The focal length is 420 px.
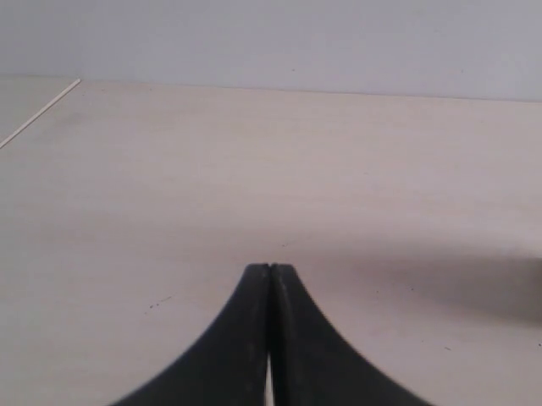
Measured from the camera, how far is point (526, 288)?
1.135ft

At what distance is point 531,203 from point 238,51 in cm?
45.2

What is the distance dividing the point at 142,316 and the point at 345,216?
21.1 cm

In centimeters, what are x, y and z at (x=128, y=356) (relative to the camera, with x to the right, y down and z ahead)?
(-9.9, 12.0, 29.4)

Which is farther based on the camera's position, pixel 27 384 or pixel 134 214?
pixel 134 214

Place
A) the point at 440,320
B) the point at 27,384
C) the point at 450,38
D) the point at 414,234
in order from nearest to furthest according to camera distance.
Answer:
the point at 27,384
the point at 440,320
the point at 414,234
the point at 450,38

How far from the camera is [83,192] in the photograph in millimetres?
451

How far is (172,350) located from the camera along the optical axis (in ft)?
0.978

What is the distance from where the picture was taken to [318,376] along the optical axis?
66 mm

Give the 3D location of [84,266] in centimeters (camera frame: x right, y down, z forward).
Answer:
(-16.0, 7.1, 36.4)

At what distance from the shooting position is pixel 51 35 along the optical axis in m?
0.668

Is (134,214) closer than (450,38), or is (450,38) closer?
(134,214)

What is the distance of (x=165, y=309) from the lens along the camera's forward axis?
0.327m

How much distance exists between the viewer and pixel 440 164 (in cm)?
50.3

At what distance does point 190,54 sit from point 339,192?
0.365 metres

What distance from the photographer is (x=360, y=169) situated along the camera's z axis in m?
0.493

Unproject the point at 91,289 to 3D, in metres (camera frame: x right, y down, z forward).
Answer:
(-0.145, 0.086, 0.343)

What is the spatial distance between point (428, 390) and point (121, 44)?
630 mm

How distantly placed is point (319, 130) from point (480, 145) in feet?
0.680

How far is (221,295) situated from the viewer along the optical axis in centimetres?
33.8

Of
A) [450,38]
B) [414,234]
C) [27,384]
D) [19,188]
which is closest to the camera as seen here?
[27,384]

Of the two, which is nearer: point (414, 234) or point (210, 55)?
point (414, 234)

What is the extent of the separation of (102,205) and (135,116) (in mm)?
210
